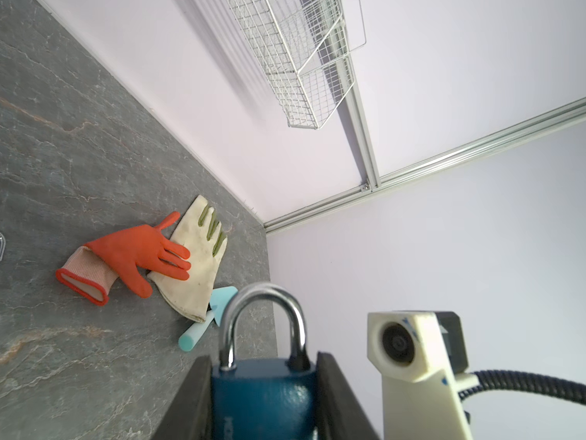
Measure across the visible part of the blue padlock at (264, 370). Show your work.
True span ≈ 3.4 cm
Edges: (212, 372), (315, 370)
Span in pixels = sqrt((315 - 212)^2 + (372 - 370)^2) = 103 px
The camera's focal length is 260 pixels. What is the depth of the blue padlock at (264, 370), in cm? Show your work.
Depth = focal length * true span / span in pixels = 260 * 3.4 / 103 = 8.6 cm
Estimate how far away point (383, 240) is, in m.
0.77
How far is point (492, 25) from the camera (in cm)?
49.6
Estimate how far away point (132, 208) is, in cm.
42.5
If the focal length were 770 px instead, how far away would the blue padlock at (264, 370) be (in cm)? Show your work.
Depth = focal length * true span / span in pixels = 770 * 3.4 / 103 = 25.4 cm
